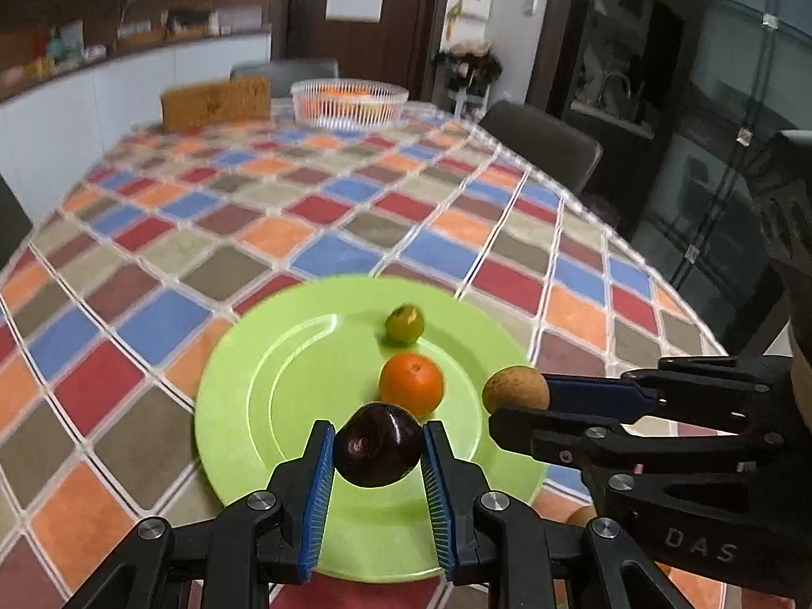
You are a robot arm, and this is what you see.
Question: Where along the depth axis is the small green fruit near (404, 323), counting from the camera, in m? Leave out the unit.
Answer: 0.256

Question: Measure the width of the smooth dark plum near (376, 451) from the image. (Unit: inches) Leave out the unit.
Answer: 1.1

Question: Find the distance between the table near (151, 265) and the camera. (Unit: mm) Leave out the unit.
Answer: 317

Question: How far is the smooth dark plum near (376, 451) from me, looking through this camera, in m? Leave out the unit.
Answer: 0.104

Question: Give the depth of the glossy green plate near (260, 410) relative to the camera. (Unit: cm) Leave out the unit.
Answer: 21.5

